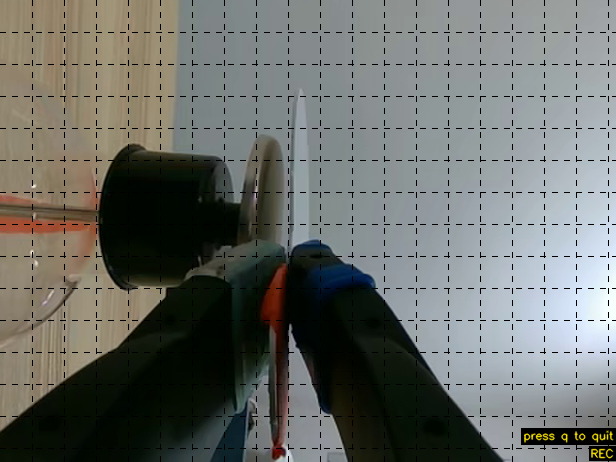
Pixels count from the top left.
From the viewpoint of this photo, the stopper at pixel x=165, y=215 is 0.14 metres away.
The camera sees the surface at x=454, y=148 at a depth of 1.18 metres.
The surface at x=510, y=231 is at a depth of 1.41 metres.
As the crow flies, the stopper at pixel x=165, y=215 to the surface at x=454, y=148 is 1.12 metres.
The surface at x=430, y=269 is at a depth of 1.56 metres.
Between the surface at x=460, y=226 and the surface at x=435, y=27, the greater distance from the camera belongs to the surface at x=460, y=226.
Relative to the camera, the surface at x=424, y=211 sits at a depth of 1.36 metres.
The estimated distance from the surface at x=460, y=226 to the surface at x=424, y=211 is 0.12 metres.
